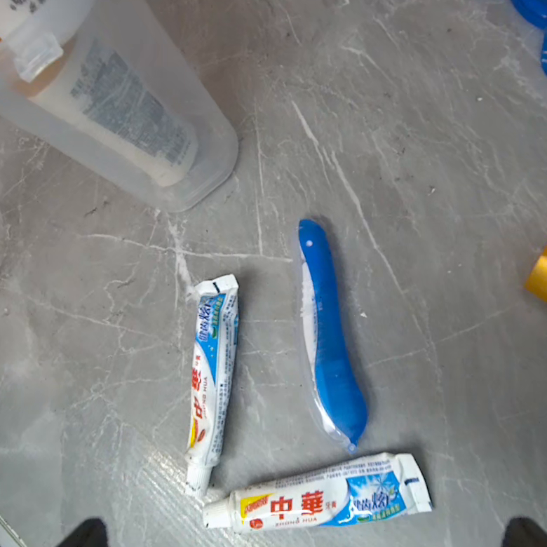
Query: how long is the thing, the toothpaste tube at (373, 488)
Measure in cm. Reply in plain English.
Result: Physically, the toothpaste tube at (373, 488) is about 10.8 centimeters in length.
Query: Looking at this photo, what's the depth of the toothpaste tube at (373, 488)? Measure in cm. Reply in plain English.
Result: From the lens, the toothpaste tube at (373, 488) is about 21.3 centimeters away.
